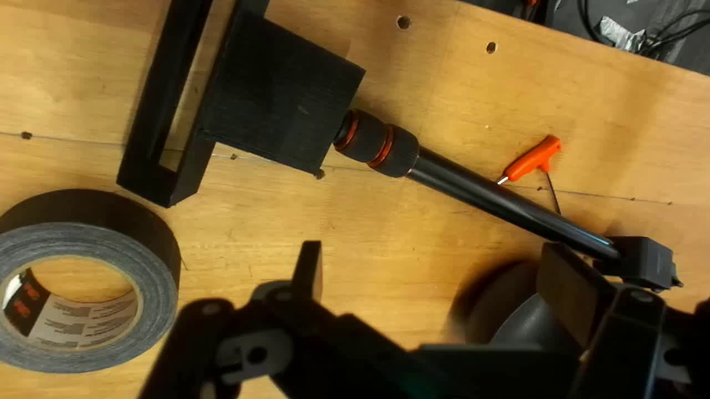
[request] Work out how far the spot at (462, 29) is from the camera's viewpoint.
[reply] Approximately 318 millimeters
[request] Depth order question: does the spot at (206, 307) come after the spot at (578, 236) going away from the camera?
[reply] Nope
[request] Distance from the spot at (462, 29) to the spot at (544, 46)?
[reply] Approximately 83 millimeters
[request] What's the camera's distance to the spot at (574, 87)?
[reply] Approximately 378 millimeters
[request] Please tell me the depth of the spot at (678, 256) as seen from the camera.
[reply] Approximately 568 millimeters
[request] Quick check: how far is the spot at (678, 256) from the spot at (206, 307)?
[reply] Approximately 673 millimeters
